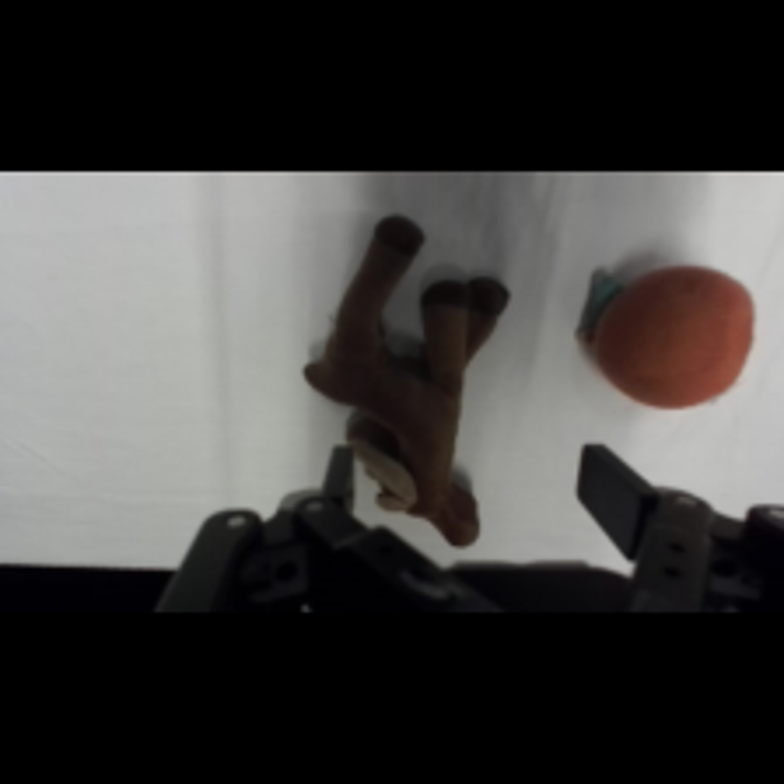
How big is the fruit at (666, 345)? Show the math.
Real size ≈ 8.5 cm
Edge pixels: (666, 267), (666, 407)
Size in pixels = 407 - 267 = 140 px
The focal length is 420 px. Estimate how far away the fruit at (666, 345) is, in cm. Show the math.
Depth = focal length · real size / size in pixels = 420 · 8.5 / 140 = 25.5 cm
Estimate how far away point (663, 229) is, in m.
0.29
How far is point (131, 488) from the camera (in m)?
0.36
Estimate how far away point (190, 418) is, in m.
0.34
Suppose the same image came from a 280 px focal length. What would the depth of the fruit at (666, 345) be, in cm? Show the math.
Depth = focal length · real size / size in pixels = 280 · 8.5 / 140 = 17.0 cm
